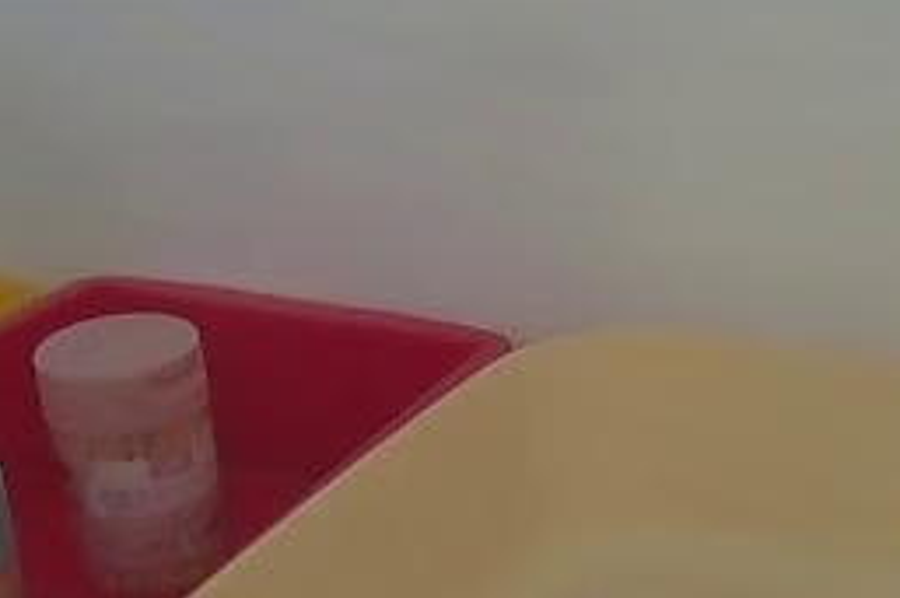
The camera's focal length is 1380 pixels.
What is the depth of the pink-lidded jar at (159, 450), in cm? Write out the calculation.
Real size ≈ 4.4 cm
Opposite edges: (68, 468), (213, 440)
Apparent size = √((213 - 68)² + (468 - 440)²) = 148 px
Distance = focal length · real size / apparent size = 1380 · 4.4 / 148 = 41.0 cm
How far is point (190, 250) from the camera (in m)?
0.517
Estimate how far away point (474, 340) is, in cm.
46.8
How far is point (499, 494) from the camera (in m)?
0.434
